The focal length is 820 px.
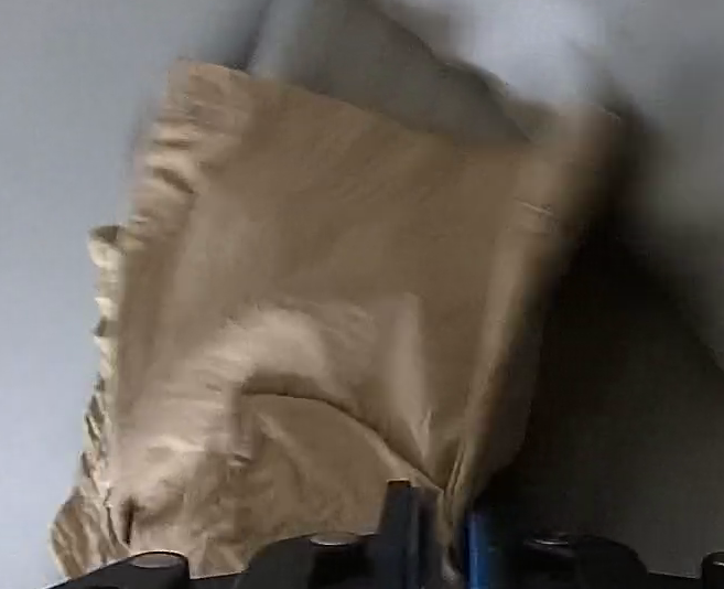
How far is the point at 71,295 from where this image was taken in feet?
1.521

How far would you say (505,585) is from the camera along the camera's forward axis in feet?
0.300

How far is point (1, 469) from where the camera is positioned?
525 millimetres

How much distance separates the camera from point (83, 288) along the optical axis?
1.518 feet
